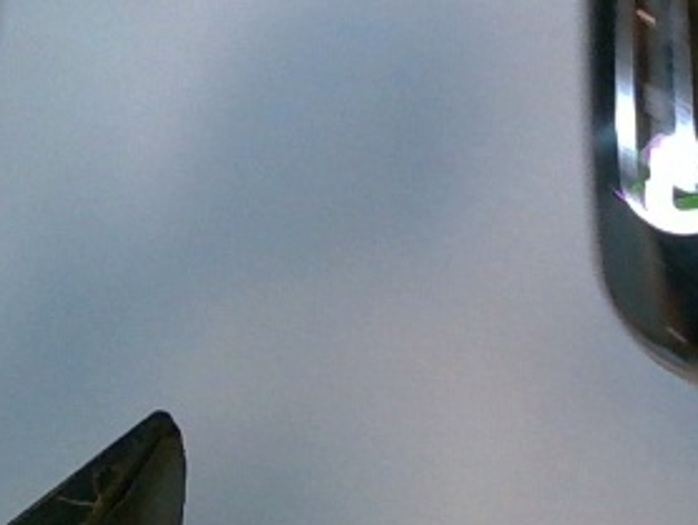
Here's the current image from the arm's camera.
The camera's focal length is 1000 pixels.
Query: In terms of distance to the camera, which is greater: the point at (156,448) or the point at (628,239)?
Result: The point at (628,239) is the farther one.
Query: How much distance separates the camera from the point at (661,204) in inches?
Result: Estimated at 10.5 inches.
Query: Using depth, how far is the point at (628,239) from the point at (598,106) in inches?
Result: About 1.7 inches.
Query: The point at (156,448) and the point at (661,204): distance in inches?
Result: 7.9 inches
